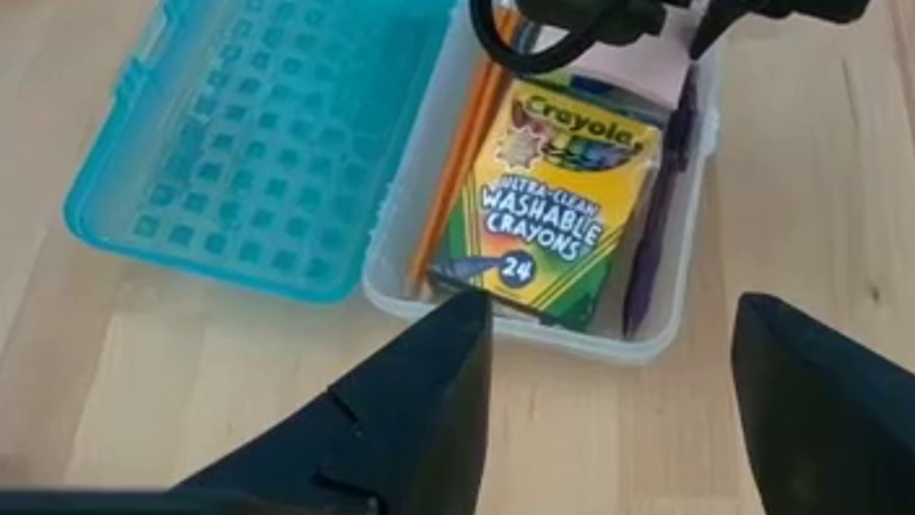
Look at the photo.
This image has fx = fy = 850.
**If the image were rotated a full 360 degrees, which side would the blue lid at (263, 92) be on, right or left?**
Left

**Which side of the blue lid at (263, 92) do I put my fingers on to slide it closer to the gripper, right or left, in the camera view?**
Left

